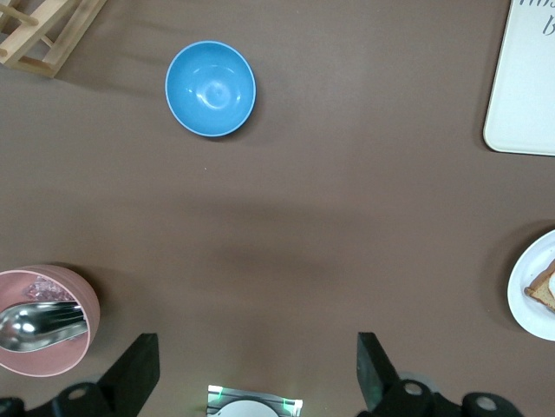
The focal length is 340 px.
Question: Looking at this photo, what's the depth of the metal spoon at [40, 323]? Measure in mm. Leave out the unit.
Answer: 583

